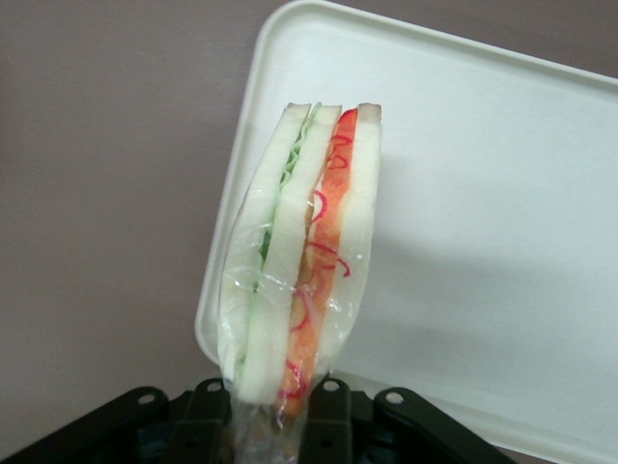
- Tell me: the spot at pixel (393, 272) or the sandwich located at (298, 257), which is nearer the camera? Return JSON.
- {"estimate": "sandwich located at (298, 257)"}
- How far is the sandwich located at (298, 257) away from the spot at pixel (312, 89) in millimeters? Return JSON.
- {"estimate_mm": 158}
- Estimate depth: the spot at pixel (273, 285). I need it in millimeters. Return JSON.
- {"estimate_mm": 131}
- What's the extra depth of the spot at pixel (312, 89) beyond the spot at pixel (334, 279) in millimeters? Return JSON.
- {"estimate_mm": 117}
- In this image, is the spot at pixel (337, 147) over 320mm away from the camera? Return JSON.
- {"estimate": false}
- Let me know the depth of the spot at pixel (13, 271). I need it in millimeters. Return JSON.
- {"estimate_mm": 298}
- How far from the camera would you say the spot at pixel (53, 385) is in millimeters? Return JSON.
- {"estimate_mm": 314}
